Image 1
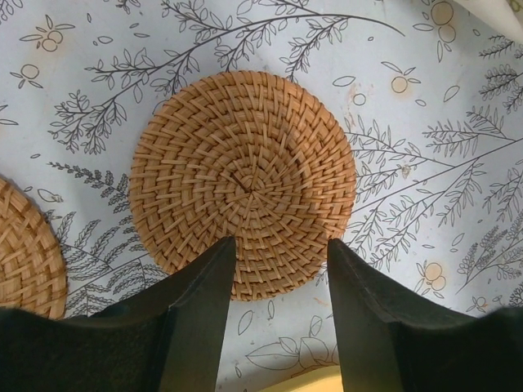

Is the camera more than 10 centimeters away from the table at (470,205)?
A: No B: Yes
B
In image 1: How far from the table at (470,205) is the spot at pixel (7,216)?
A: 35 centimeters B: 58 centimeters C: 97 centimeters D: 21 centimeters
D
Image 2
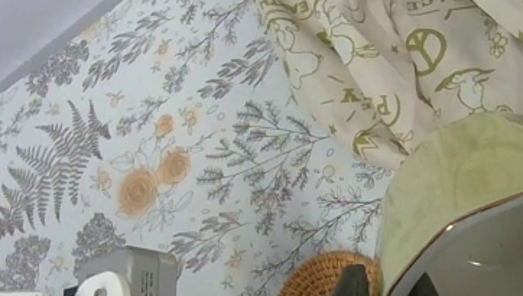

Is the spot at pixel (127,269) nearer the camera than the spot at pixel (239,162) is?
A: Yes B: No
A
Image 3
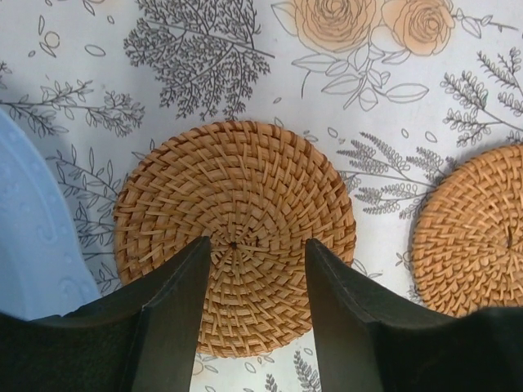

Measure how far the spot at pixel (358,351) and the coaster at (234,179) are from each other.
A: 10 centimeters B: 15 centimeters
A
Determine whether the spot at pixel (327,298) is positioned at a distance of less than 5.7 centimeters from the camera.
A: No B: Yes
A
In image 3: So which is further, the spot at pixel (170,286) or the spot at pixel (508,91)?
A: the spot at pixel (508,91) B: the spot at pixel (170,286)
A
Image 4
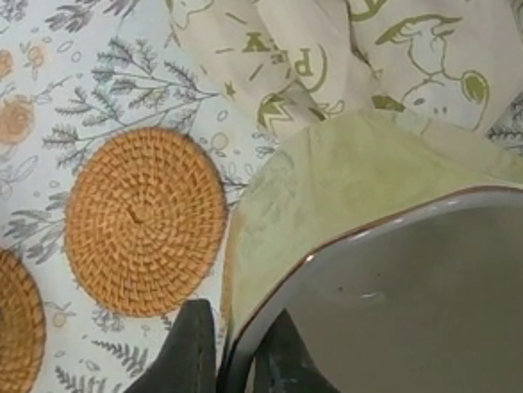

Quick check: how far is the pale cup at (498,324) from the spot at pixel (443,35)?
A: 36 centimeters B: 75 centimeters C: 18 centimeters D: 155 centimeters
C
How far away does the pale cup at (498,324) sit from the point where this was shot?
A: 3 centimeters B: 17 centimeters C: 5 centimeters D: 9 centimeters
B
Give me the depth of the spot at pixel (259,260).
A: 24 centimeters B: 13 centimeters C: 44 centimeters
B
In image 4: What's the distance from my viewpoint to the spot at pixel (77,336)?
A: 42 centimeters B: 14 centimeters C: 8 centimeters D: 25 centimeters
A
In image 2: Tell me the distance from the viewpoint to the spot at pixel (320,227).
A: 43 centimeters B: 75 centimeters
A
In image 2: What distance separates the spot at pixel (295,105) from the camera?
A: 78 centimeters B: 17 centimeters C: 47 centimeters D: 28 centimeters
C
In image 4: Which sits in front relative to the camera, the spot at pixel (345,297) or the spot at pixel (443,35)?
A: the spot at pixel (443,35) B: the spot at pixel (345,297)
B
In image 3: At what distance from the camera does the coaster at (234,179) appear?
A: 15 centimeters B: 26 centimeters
A
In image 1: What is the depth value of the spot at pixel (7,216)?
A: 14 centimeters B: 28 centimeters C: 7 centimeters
A
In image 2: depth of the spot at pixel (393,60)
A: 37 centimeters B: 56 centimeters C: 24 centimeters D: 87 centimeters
A
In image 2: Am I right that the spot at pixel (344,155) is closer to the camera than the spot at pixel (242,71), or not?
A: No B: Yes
B
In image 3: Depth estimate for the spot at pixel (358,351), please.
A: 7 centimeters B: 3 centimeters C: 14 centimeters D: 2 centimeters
A
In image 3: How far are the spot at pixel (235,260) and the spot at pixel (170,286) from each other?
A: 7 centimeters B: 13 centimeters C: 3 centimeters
A
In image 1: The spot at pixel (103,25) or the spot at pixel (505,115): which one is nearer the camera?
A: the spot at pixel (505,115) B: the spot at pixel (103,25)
B
